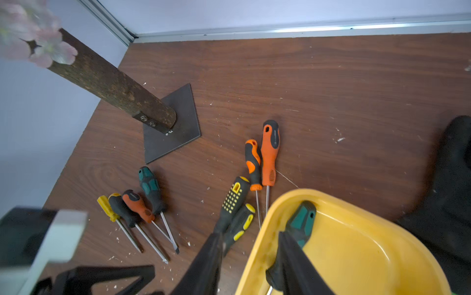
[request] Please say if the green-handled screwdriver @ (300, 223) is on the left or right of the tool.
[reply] Right.
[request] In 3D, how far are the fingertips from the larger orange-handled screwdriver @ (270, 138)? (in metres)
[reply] 0.19 metres.
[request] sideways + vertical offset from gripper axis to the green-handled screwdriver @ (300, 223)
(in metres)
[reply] Right: 0.07 metres; down: 0.09 metres.
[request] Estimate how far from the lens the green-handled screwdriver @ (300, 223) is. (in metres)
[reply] 0.21 metres.
